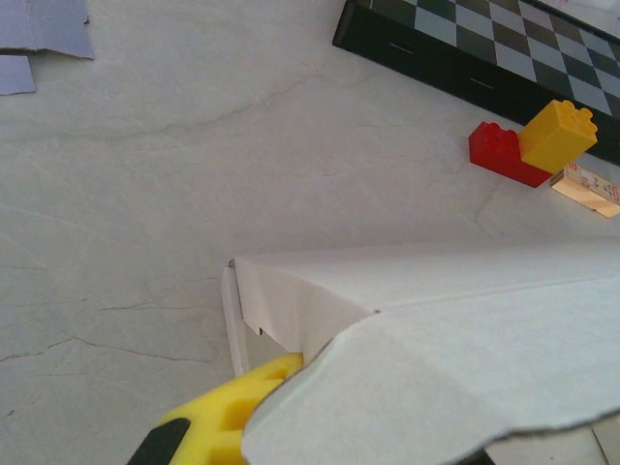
Tell me the distance from the viewpoint to the spot at (x=329, y=53).
Options: 614 mm | 331 mm
331 mm
Quick one: the spot at (x=214, y=408) or the spot at (x=244, y=255), which is farther out from the camera?
Options: the spot at (x=214, y=408) | the spot at (x=244, y=255)
the spot at (x=244, y=255)
distance camera the spot at (x=321, y=79)
Options: 309 mm | 205 mm | 466 mm | 703 mm
309 mm
Work out how far the spot at (x=317, y=28) is from the camera's viewpoint.
Options: 245 mm | 347 mm | 173 mm
347 mm
